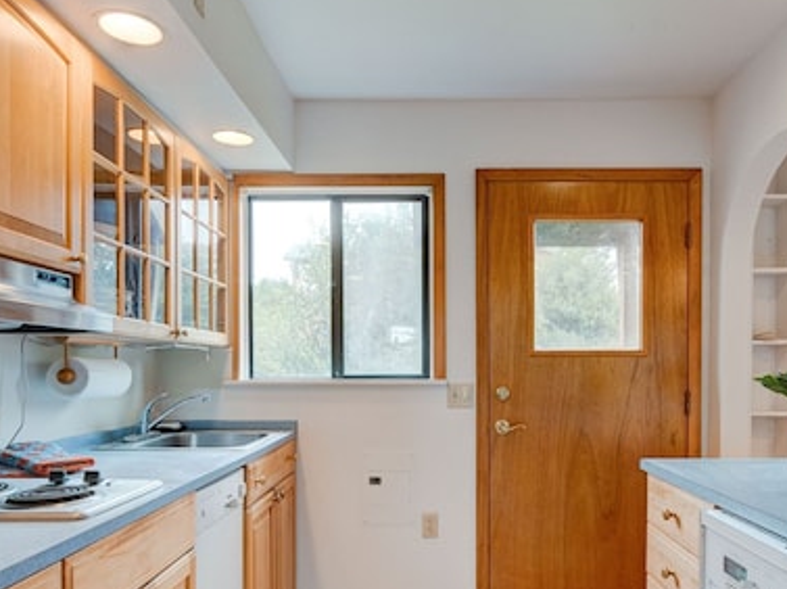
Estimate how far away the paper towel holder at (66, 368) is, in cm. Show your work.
Edge pixels: (62, 340), (72, 383)
Physical size ≈ 14.3 cm
Size in pixels = √((72 − 62)² + (383 − 340)²) = 44 px
Focal length ≈ 600 px
Distance = focal length × physical size ÷ size in pixels = 600 × 14.3 ÷ 44 = 195.0 cm
